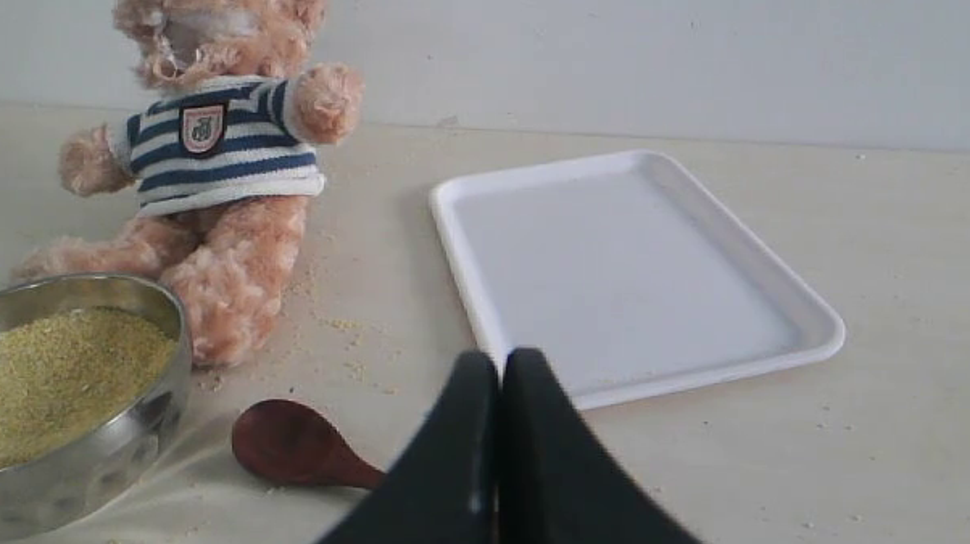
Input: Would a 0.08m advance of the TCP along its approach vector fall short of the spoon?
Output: Yes.
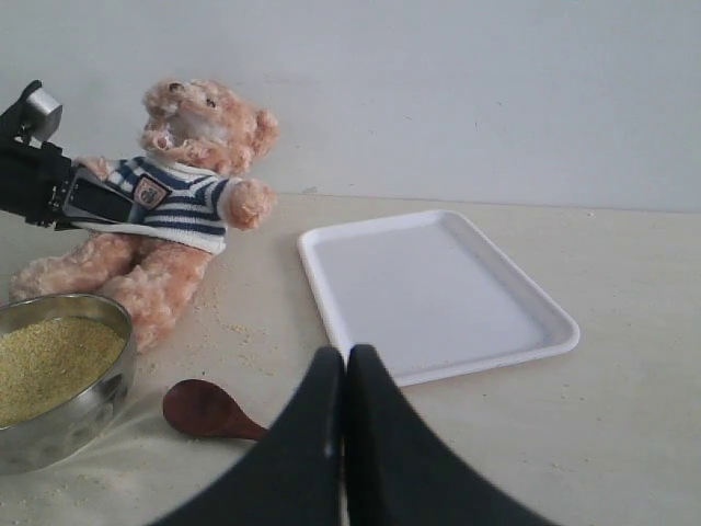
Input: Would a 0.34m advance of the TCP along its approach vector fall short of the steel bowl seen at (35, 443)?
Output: No.
